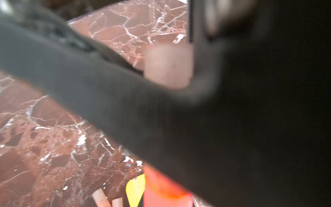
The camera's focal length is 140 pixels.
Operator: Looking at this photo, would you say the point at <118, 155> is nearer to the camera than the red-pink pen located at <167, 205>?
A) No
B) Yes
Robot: A
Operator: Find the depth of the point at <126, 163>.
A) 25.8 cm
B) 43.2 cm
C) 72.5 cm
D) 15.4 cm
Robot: A
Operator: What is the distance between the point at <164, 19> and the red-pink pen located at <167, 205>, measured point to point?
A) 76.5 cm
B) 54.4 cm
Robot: B
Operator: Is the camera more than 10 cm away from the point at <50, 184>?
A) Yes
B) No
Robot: A
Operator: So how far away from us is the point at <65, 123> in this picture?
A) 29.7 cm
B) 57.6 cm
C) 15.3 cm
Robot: A
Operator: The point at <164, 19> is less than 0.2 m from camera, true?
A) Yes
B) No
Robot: B
